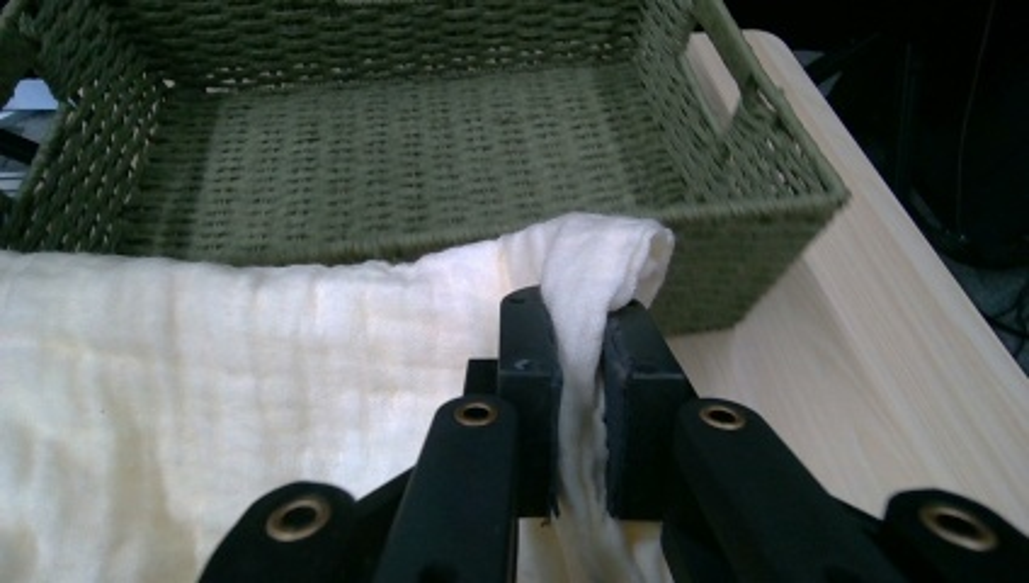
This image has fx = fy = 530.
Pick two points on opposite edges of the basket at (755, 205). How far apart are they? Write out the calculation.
Physical size ~ 40.3 cm
Opposite edges: (35, 167), (831, 167)
Apparent size = 831 - 35 = 796 px
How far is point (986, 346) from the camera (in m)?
0.319
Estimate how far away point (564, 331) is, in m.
0.089
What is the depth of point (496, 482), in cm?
5.7
